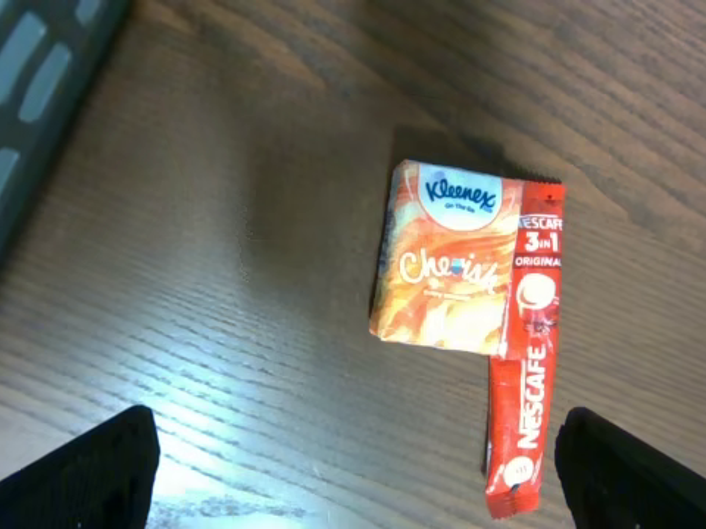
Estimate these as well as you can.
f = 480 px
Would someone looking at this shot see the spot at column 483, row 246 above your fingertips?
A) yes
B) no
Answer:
A
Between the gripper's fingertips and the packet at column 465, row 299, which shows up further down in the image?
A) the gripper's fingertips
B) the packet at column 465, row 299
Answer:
A
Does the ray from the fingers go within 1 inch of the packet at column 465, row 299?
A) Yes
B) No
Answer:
B
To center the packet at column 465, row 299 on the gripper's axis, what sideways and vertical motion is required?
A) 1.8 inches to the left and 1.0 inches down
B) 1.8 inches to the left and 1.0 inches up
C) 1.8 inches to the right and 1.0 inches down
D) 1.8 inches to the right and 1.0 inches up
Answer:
C
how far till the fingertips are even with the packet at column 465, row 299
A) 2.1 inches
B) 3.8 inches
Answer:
B
